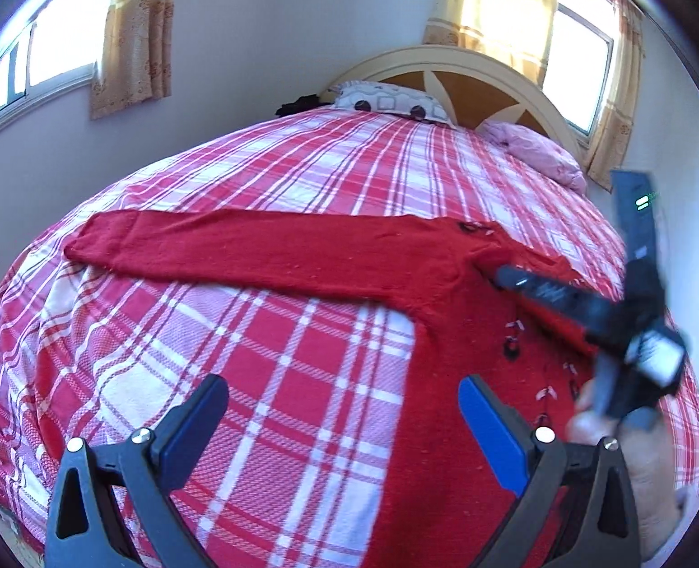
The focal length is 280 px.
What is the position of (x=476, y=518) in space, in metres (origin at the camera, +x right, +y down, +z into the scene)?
(0.070, 0.123, 0.096)

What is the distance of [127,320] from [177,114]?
126.6cm

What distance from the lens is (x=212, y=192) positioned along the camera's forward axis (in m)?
0.30

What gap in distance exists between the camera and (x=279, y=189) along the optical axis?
33.1 centimetres

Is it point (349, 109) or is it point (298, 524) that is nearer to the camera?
point (298, 524)

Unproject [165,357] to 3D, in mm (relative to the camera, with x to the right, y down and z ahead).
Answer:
(-119, 46, 146)

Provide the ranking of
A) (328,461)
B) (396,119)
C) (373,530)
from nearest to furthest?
(373,530) < (328,461) < (396,119)

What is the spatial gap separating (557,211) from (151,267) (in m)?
0.80

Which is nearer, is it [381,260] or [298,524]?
[298,524]

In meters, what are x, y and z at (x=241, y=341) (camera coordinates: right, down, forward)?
(-0.070, 0.036, 0.166)

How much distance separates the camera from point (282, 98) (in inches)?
58.08

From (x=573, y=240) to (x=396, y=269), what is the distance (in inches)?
18.22

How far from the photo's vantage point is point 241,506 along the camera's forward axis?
0.310ft

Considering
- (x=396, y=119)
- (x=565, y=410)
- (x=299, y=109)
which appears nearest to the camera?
(x=565, y=410)

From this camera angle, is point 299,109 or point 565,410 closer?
point 565,410

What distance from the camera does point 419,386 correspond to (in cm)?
15.7

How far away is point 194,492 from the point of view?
9.3cm

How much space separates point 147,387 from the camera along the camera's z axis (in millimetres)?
127

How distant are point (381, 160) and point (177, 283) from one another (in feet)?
1.34

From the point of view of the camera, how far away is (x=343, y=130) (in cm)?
65.3

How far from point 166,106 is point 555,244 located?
4.671 ft

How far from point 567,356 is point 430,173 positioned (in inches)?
15.00

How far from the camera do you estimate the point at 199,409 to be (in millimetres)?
77
